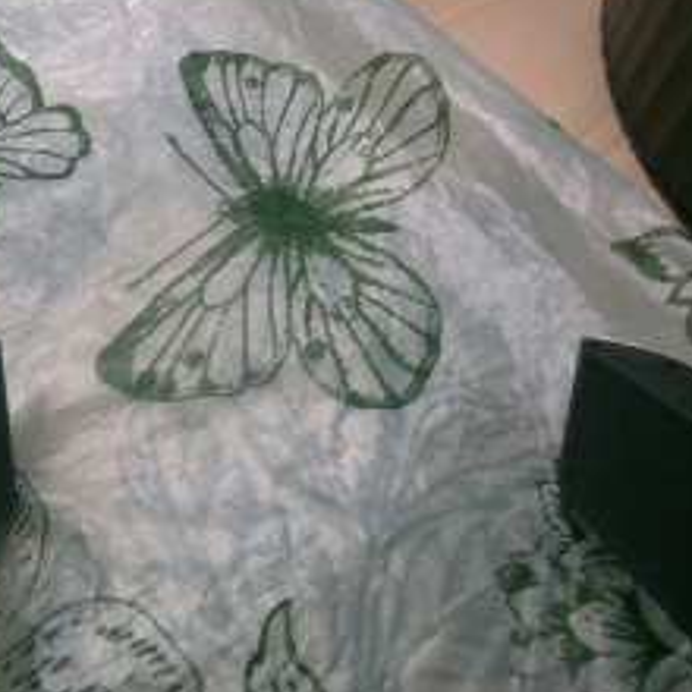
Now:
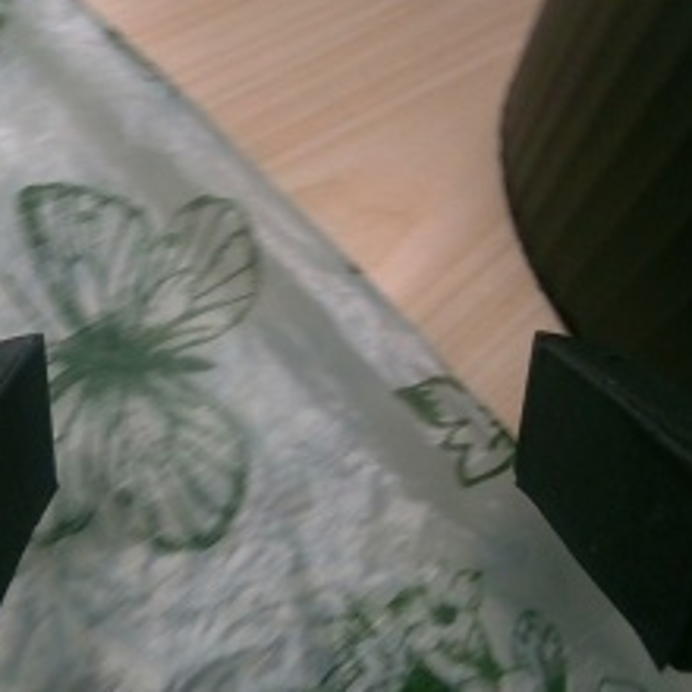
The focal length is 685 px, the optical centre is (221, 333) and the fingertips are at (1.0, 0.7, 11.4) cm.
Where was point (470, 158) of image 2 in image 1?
[571, 52]
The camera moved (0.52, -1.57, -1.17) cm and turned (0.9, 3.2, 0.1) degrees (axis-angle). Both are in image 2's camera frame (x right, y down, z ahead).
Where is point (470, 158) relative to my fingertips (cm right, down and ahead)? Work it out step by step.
Same point in image 1: (571, 52)
Lens distortion: small
Corrected for the turn = (571, 52) rotated by (-0.9, -3.2, -0.1) degrees = (522, 71)
Disparity in y = 71 - 158 = -87 px
Pixels from centre = 71 - 333 = -262 px
Depth = (focal length * move down - pixels from centre * move ahead) / disparity = (685 * (-1.57) - (-262) * (-1.17)) / (-87) = (-1075.45 - 306.54) / (-87) = -1381.99 / (-87) = 15.9 cm
Right of the camera = (x - centre x) * depth / focal length = (470 - 221) * 15.9 / 685 = 5.8 cm
Down from the camera = (y - centre y) * depth / focal length = (158 - 333) * 15.9 / 685 = -4.1 cm
Offset = (right, down, depth) - fingertips = (5.8, -4.1, 15.9) - (1.0, 0.7, 11.4) = (4.8, -4.8, 4.5) cm
Is that point where the fingertips would close? no
